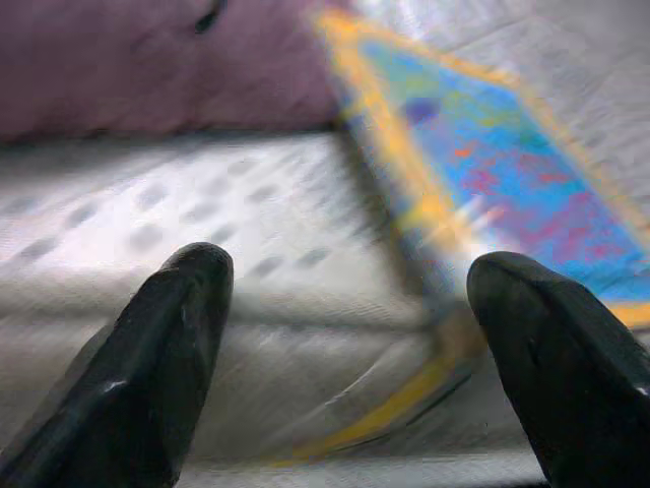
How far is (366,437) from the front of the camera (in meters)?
0.14

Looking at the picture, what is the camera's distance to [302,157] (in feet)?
0.51

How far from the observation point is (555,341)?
0.07 meters

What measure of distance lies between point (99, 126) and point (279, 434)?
111 millimetres

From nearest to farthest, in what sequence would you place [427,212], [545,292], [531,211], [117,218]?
1. [545,292]
2. [117,218]
3. [427,212]
4. [531,211]

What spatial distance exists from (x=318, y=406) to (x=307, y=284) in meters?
0.04

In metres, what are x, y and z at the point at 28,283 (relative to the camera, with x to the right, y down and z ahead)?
(-0.070, 0.009, 0.095)

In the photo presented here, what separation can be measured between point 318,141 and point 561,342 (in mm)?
121

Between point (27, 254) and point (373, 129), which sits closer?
point (27, 254)

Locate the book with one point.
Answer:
(486, 173)

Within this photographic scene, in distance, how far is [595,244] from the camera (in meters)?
0.17

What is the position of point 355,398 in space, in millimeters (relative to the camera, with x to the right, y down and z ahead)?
(8, 46, 123)

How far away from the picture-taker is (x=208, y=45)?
0.12 metres

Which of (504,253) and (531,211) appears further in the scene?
(531,211)

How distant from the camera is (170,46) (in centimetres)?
11.7

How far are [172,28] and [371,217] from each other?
8.4cm

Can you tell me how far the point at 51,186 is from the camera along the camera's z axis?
0.382 feet

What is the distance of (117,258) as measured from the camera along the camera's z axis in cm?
10.9
